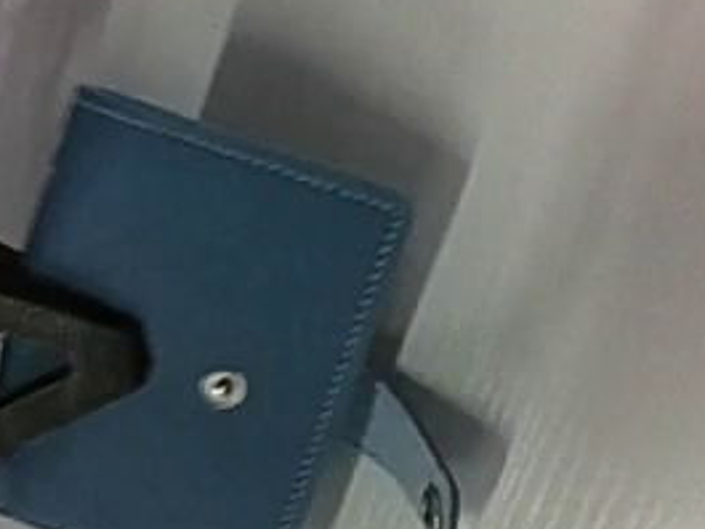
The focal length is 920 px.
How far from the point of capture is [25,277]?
0.642 ft

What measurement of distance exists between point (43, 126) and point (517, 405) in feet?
0.57

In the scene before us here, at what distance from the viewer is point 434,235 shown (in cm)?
20.6

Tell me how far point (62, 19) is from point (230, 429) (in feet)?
0.49

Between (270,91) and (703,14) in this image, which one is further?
(270,91)

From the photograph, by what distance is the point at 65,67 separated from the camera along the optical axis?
10.76 inches

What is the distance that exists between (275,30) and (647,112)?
9.8 cm

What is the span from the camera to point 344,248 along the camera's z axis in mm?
199

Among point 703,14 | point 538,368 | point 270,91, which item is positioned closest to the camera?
point 703,14

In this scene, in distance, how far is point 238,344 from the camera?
0.20 meters

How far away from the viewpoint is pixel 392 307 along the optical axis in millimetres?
212

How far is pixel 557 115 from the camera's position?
19.0 cm

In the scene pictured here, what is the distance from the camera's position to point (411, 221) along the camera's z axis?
0.21m

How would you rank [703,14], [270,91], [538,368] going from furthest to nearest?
[270,91] > [538,368] > [703,14]

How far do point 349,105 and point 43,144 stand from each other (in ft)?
0.38

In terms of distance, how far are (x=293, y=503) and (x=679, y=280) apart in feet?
0.33

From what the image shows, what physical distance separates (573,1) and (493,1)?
1.9cm

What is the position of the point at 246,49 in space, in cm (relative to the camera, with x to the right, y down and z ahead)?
(-2.8, -5.7, 23.5)

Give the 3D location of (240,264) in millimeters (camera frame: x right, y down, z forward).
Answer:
(-25, 0, 200)

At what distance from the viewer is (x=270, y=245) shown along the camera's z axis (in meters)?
0.20

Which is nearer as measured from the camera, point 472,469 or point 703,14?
point 703,14

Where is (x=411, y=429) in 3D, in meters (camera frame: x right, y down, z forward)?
(0.013, 0.037, 0.203)
